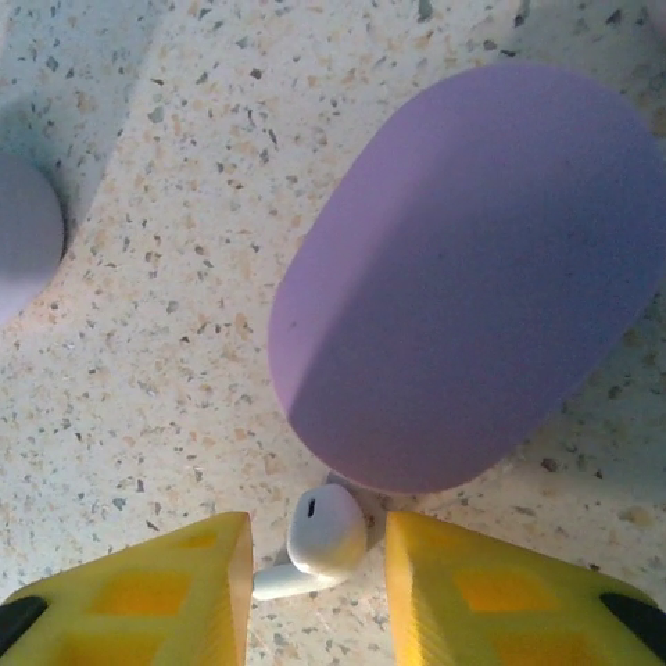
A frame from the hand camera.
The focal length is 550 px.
What gripper opening do I need for the lilac oval case, in cm? Roughly is fine. Use a full sentence. Answer: The width across the lilac oval case works out to 4 cm.
Quick one: the white earbud seen at (x=328, y=527) or the lilac oval case, which is farther out from the camera? Use a full sentence. Answer: Comparing how far the lilac oval case and the white earbud seen at (x=328, y=527) are from the camera, the farther is the white earbud.
The lilac oval case length, in cm? Roughly is fine. Use a full sentence. Answer: Taking its longest dimension, the lilac oval case measures about 6 cm.
